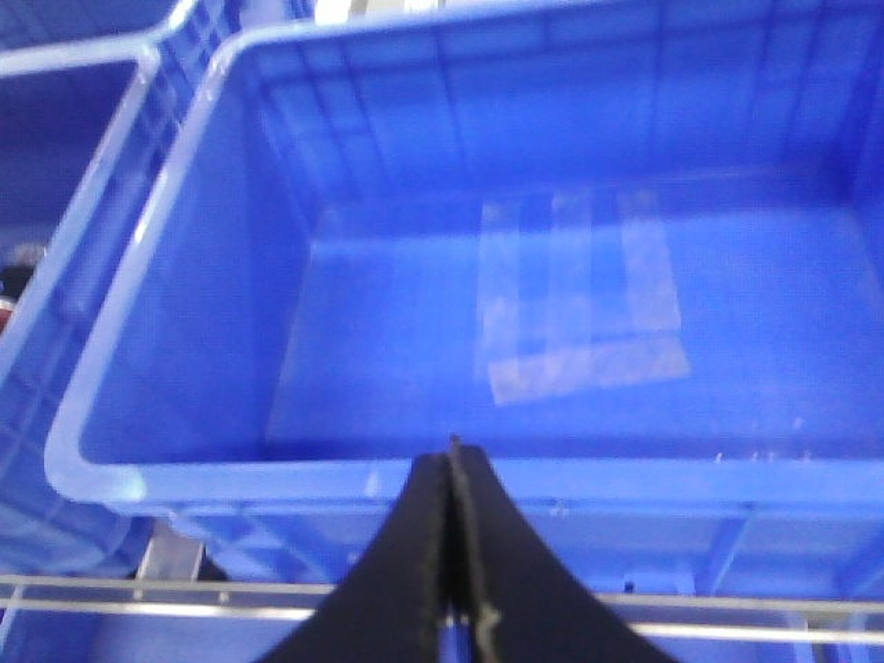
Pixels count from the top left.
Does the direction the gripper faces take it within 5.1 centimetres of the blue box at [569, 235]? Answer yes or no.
No.
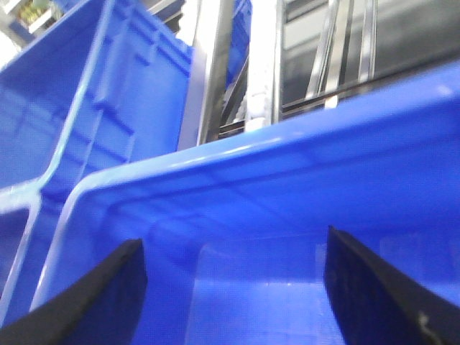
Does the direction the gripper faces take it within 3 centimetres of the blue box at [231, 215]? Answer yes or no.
No.
